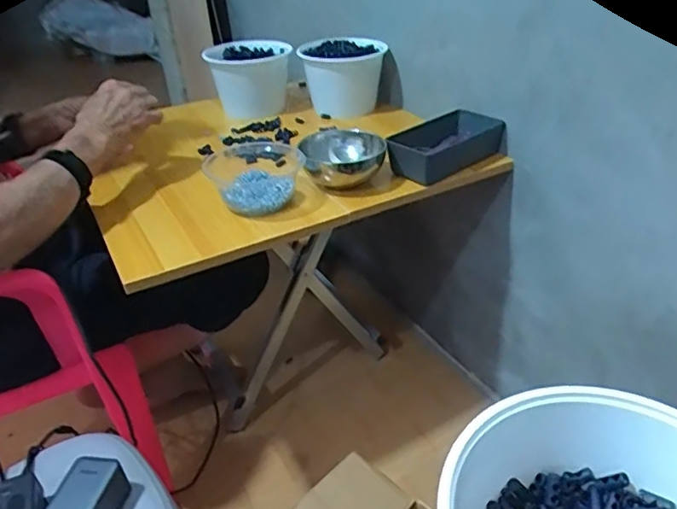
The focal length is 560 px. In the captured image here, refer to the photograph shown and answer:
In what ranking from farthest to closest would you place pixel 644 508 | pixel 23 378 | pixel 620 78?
1. pixel 23 378
2. pixel 620 78
3. pixel 644 508

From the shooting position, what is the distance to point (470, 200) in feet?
3.338

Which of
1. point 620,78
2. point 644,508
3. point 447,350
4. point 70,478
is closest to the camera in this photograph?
point 644,508

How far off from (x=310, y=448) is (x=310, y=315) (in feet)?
0.966

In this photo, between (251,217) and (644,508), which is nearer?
(644,508)

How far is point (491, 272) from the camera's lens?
3.339 ft

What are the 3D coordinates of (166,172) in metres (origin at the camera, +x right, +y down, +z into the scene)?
(-0.277, -0.133, 0.901)

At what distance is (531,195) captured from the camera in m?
0.863

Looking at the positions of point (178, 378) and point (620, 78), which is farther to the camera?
point (178, 378)

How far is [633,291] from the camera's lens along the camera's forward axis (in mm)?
743

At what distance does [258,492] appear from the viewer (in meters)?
0.976

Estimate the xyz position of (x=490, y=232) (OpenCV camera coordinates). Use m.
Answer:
(0.270, -0.039, 0.992)

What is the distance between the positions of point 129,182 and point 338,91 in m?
0.438

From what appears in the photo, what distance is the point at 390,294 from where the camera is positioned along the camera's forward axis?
140.4cm

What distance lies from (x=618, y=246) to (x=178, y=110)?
830 millimetres

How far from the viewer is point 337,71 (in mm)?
1050

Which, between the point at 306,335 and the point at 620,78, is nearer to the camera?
the point at 620,78

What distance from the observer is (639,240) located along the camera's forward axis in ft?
2.332

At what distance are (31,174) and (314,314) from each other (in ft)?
2.275

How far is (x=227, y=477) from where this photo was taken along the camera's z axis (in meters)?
0.988

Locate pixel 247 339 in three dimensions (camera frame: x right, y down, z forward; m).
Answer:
(-0.191, 0.178, 1.173)

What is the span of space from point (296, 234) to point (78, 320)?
0.319 m

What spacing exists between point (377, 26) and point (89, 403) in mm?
920
